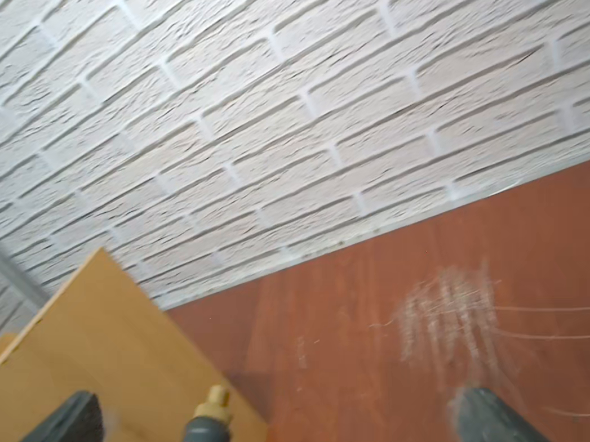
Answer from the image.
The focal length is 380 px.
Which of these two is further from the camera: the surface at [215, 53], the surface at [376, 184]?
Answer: The more distant is the surface at [376, 184].
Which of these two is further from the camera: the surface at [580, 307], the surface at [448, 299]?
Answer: The more distant is the surface at [448, 299].
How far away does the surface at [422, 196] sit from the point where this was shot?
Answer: Approximately 64.1 centimeters.
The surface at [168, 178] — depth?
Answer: The surface at [168, 178] sits about 68.7 centimeters away.
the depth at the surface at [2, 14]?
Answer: Somewhere near 55.2 centimeters.
